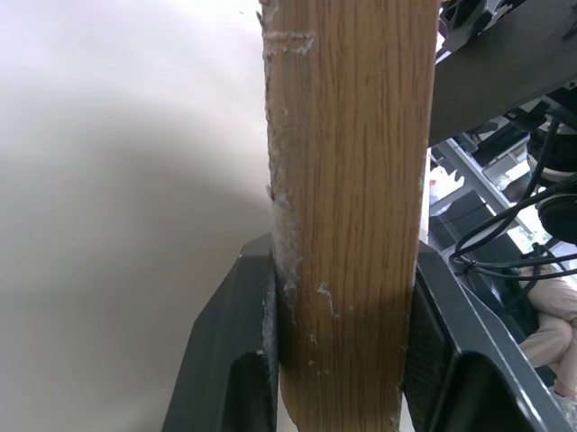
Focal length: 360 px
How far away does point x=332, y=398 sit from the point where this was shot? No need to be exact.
0.07 meters
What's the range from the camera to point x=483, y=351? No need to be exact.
0.06 meters
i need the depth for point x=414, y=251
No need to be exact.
0.06 meters
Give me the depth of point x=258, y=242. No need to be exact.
0.08 meters
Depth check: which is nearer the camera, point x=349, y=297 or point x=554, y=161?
point x=349, y=297
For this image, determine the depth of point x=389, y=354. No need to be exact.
0.07 meters
